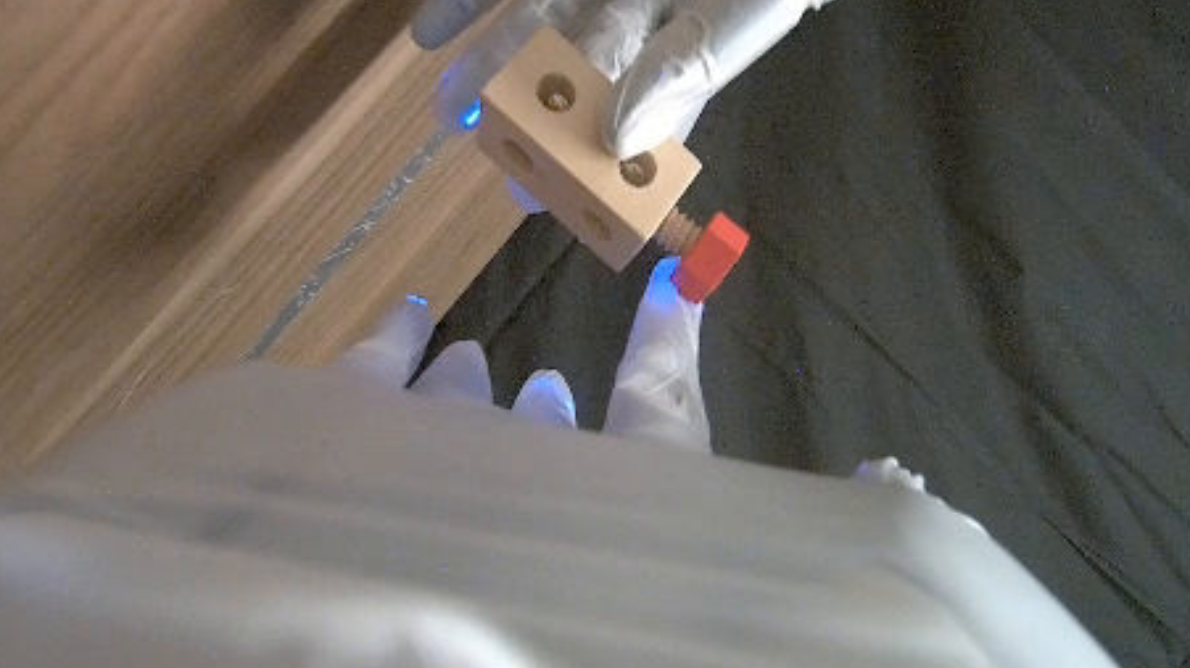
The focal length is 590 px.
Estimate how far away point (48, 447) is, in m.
0.253
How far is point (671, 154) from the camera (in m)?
0.174
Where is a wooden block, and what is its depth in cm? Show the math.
Location: (608, 196)
Endpoints: (499, 72), (663, 221)
Size in the image = √((663 - 499)² + (221 - 72)²) = 222 px
Physical size ≈ 5.8 cm
Depth = focal length · physical size / size in the image = 590 · 5.8 / 222 = 15.4 cm
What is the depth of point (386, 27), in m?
0.259
